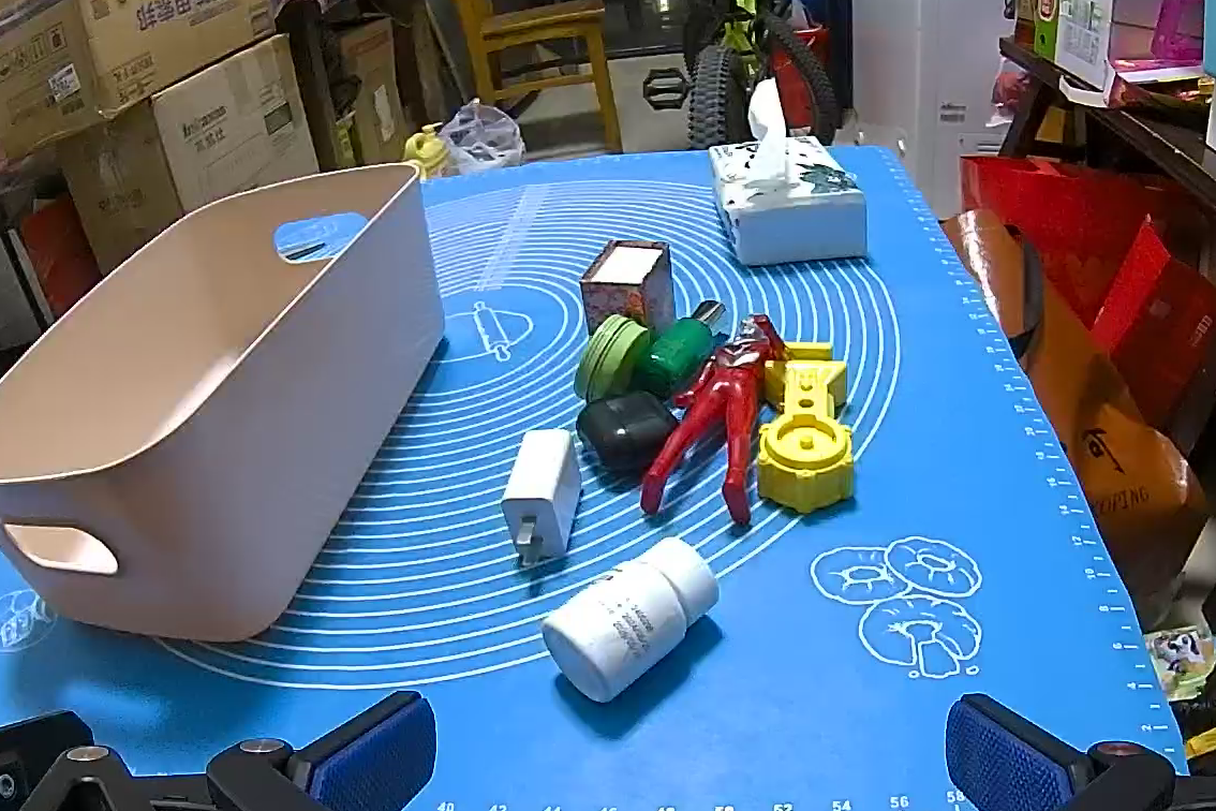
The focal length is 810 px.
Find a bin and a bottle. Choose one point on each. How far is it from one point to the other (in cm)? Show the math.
Bin: at (204, 428), depth ≈ 25.5 cm
Bottle: at (632, 618), depth ≈ 27.7 cm
Gap in the image plane ≈ 17.4 cm
Depth gap = 27.7 - 25.5 = 2.2 cm
Distance = sqrt(gap in the image plane^2 + depth gap^2) = sqrt(17.4^2 + 2.2^2) = 17.5 cm
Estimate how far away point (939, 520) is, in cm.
34.7
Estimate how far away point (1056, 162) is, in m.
1.200
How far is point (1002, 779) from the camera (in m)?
0.110
